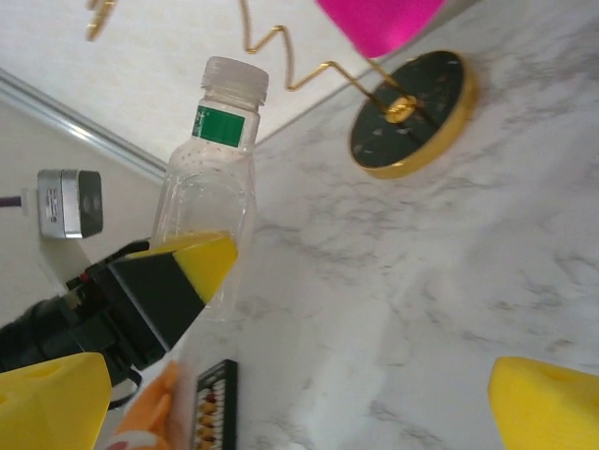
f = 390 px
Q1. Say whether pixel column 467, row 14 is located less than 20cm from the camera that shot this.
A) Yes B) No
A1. B

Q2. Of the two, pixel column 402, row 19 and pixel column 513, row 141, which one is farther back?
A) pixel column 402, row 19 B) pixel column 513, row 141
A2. B

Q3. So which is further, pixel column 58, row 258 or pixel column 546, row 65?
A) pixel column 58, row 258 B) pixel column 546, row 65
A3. B

